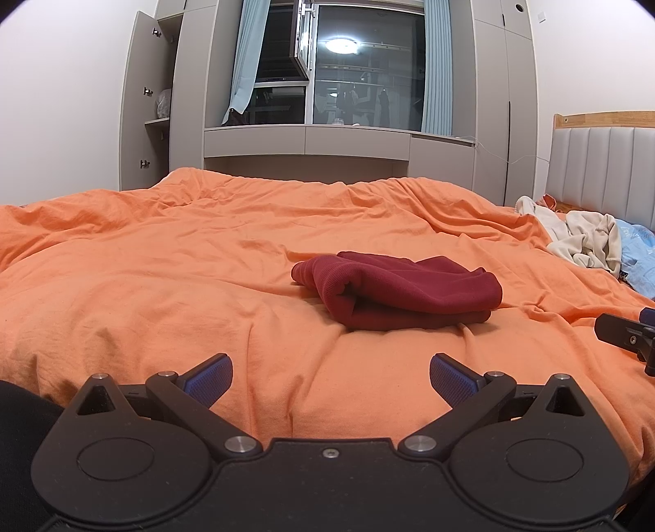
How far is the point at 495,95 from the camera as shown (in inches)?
64.35

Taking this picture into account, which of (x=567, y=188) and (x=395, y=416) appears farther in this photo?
(x=567, y=188)

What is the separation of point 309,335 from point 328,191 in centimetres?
92.0

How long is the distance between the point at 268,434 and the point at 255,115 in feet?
9.157

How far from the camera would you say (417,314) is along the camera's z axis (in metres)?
0.274

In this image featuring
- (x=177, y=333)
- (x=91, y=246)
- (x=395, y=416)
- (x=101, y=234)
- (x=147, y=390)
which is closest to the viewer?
(x=147, y=390)

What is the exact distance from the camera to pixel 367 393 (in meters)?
0.176

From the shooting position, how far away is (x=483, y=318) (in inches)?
11.46

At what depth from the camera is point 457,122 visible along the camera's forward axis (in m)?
2.017

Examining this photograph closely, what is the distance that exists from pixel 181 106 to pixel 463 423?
7.531 feet

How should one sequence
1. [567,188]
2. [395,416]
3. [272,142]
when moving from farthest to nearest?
[272,142]
[567,188]
[395,416]

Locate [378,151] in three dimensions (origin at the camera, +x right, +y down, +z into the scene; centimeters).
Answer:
(30.3, -82.8, 182.1)

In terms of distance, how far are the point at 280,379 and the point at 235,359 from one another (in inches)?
1.31

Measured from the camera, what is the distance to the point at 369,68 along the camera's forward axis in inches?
92.16

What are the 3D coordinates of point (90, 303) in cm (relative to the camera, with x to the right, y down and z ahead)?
(-19.2, 1.8, 18.7)

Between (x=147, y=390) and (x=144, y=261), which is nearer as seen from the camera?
(x=147, y=390)

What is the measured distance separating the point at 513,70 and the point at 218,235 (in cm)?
231.1

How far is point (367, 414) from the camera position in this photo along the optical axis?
157mm

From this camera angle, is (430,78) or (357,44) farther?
(357,44)

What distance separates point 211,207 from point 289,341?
1.055m

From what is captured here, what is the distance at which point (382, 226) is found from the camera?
872mm

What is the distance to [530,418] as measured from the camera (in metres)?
0.060

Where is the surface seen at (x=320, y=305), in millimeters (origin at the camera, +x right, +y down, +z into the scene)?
(-11, 24, 301)
